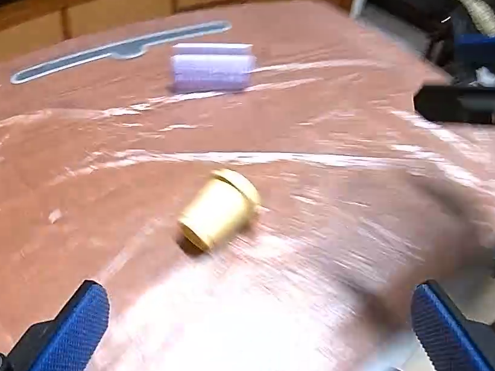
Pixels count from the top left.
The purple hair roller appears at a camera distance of thirty-one centimetres.
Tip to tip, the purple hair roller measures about seven centimetres.
